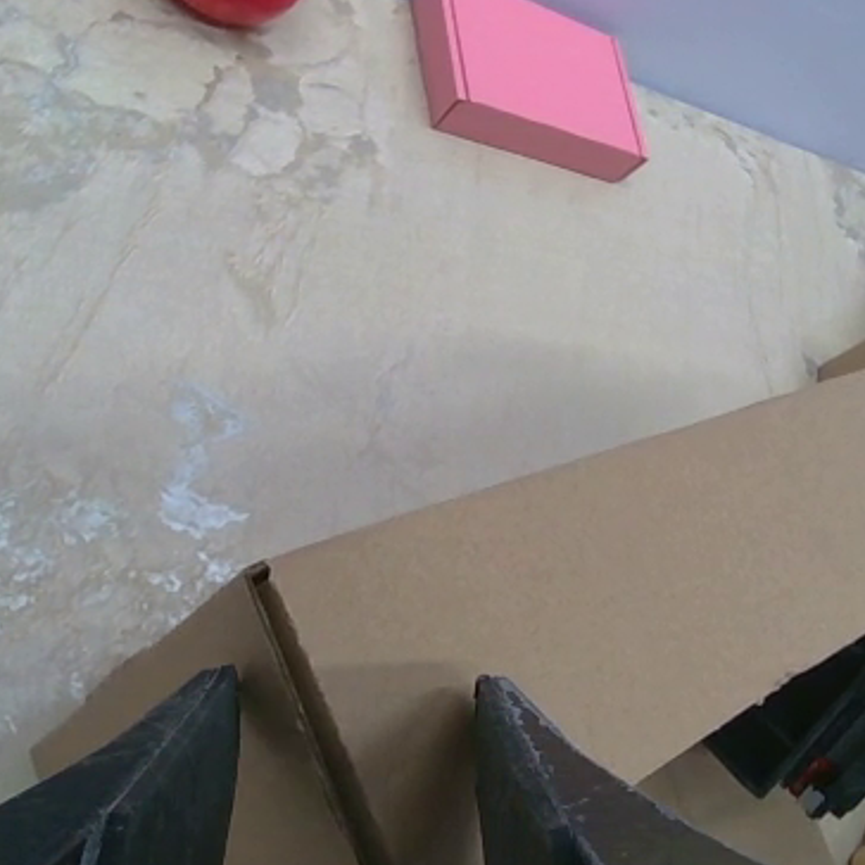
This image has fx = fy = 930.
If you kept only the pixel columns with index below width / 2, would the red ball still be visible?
yes
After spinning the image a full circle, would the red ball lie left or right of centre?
left
